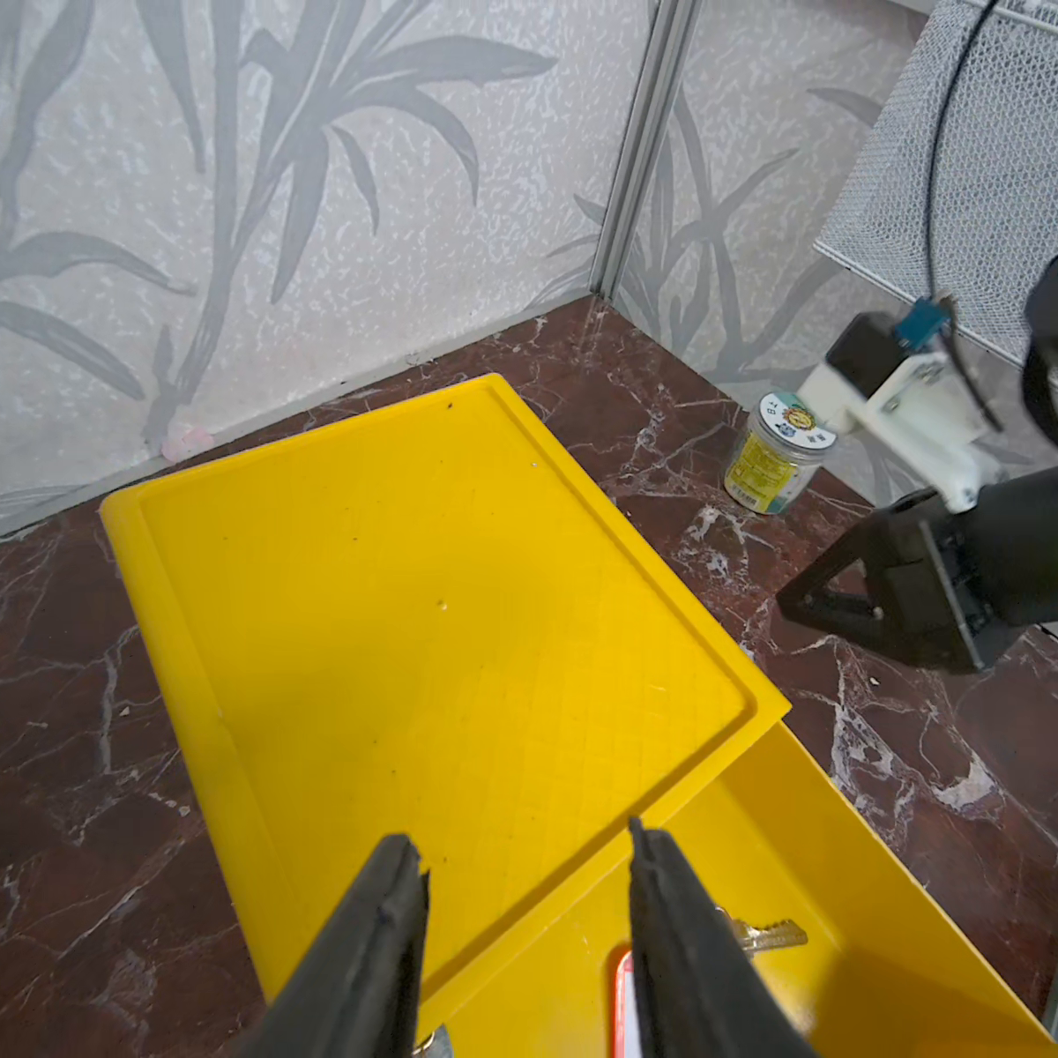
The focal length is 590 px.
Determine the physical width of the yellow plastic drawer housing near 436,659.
18.7 cm
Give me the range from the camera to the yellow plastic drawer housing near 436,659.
21.3 cm
